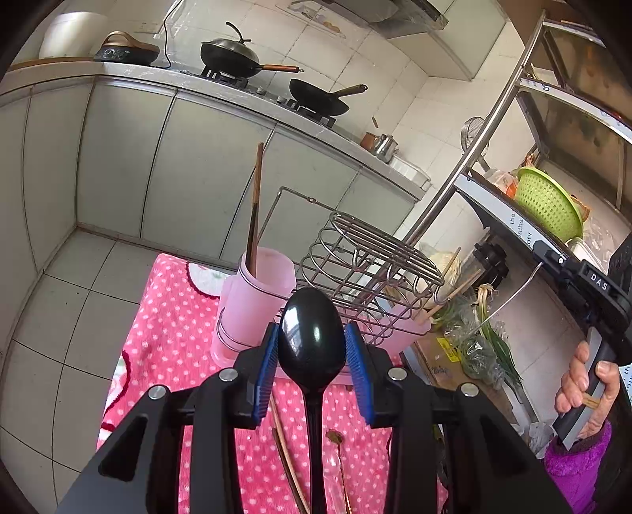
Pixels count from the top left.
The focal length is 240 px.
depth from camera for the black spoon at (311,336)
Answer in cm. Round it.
~11 centimetres
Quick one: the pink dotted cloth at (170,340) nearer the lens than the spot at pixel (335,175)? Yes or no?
Yes
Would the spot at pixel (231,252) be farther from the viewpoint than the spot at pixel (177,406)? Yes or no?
Yes
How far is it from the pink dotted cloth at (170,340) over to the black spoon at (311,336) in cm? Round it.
~26 centimetres
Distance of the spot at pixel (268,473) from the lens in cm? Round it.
~21 centimetres
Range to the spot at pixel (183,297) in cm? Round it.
~34 centimetres
